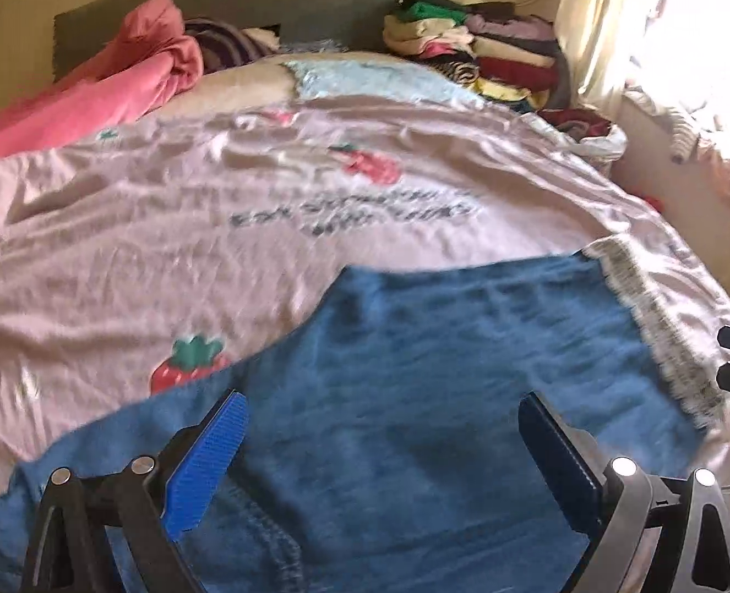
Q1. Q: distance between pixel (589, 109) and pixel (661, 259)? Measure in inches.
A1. 59.8 in

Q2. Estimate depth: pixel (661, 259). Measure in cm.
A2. 32.2 cm

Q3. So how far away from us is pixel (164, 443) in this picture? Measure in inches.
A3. 5.1 in

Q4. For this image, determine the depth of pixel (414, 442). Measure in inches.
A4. 5.9 in

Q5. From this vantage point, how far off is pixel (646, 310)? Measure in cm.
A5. 22.0 cm

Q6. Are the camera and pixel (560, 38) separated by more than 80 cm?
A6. yep

